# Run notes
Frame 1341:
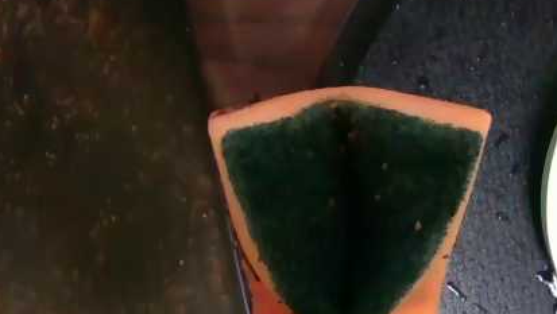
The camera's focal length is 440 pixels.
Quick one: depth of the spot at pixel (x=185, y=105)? 20.7 centimetres.
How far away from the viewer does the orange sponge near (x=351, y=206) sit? 8.4 centimetres.
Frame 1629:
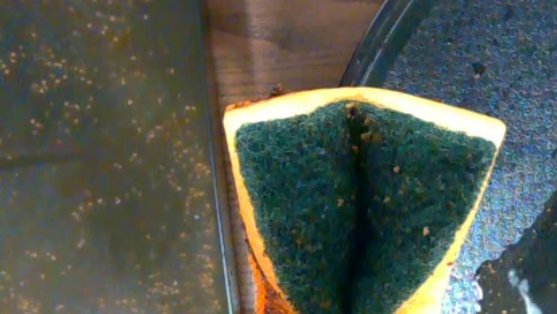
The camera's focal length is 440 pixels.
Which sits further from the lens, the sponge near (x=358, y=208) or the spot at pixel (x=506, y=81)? The spot at pixel (x=506, y=81).
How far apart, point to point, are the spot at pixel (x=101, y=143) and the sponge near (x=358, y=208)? 13.0 centimetres.
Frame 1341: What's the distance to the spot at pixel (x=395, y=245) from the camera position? 8.2 centimetres.
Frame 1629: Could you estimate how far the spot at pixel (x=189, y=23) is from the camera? 17.8 centimetres.
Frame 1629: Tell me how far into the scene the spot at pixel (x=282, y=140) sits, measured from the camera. 8.8 centimetres.
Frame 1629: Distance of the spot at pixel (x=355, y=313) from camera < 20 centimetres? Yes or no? Yes.
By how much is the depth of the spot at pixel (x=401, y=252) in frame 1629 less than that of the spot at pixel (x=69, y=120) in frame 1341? 12.5 centimetres.
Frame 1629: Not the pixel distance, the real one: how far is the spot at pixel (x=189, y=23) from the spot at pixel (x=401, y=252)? 13.1 centimetres.
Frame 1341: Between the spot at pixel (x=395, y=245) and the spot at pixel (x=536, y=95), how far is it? 16.6 centimetres.
